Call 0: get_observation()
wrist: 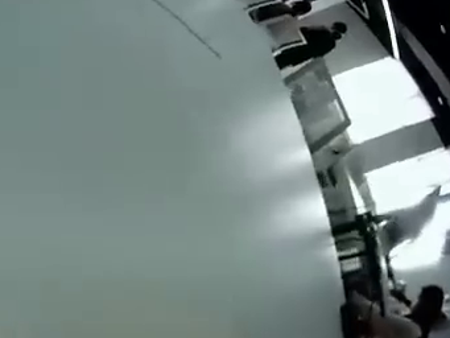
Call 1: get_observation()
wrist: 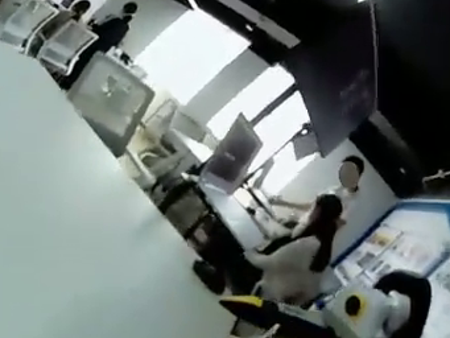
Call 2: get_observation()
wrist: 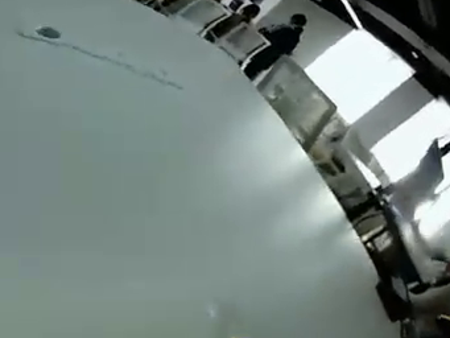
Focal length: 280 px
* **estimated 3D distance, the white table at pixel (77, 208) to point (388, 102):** 498 centimeters.
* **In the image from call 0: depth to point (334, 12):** 526 centimeters.
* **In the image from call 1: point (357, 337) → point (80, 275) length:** 35 centimeters.
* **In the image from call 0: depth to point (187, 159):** 24 centimeters.
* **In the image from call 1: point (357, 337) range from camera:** 22 centimeters.
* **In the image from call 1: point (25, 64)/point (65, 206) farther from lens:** Point (25, 64).
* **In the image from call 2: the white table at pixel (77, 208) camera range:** 17 centimeters.
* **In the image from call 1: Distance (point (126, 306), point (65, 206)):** 20 centimeters.
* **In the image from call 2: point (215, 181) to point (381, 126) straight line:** 463 centimeters.
